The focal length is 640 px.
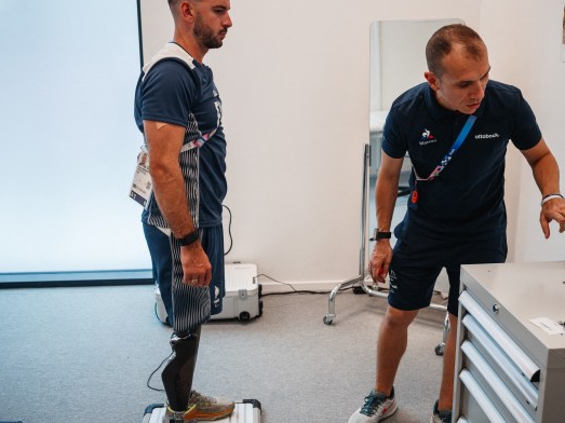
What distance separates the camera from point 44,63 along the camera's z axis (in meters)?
3.55

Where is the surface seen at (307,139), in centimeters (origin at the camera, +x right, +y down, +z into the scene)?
(13, -39, 341)

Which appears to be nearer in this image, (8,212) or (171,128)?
(171,128)

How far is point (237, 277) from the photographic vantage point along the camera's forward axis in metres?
3.30

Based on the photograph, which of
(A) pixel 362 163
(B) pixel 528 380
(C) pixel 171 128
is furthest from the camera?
(A) pixel 362 163

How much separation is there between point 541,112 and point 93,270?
2.65 metres

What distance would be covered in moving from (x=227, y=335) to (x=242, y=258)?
23.5 inches

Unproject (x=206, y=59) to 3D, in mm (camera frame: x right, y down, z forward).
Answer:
(-382, -771, 3264)

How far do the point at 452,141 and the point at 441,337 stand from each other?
135 centimetres

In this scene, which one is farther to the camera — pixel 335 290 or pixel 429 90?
pixel 335 290

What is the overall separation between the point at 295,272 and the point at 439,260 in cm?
163

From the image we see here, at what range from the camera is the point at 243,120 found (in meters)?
3.37

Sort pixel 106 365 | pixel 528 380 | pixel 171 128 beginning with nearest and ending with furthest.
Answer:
pixel 528 380, pixel 171 128, pixel 106 365

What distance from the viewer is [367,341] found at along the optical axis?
293 cm

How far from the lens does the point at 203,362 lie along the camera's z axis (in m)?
2.81

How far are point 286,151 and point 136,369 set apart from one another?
1.36 m

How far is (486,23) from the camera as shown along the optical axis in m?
3.20

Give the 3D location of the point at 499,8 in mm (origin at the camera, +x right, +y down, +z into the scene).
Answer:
(1056, -991, 3034)

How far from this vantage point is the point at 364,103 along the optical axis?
3.37 m

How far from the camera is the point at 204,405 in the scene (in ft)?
7.49

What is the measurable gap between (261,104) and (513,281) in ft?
6.82

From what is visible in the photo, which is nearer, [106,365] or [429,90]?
[429,90]

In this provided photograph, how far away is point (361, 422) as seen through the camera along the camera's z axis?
7.31 ft
